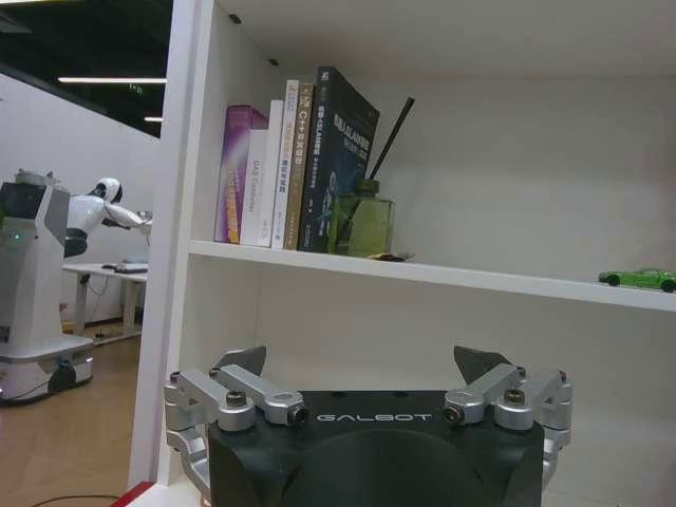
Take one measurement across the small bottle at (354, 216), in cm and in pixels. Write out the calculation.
Actual span ≈ 9.2 cm
Edges: (332, 214), (393, 221)
Apparent span = √((393 - 332)² + (221 - 214)²) = 61 px
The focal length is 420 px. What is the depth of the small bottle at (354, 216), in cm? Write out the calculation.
Depth = focal length · actual span / apparent span = 420 · 9.2 / 61 = 63.3 cm
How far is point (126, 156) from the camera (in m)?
4.35
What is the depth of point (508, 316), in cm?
68.0
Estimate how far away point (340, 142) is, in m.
0.62
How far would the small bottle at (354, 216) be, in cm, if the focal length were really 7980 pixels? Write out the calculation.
Depth = focal length · actual span / apparent span = 7980 · 9.2 / 61 = 1203.5 cm
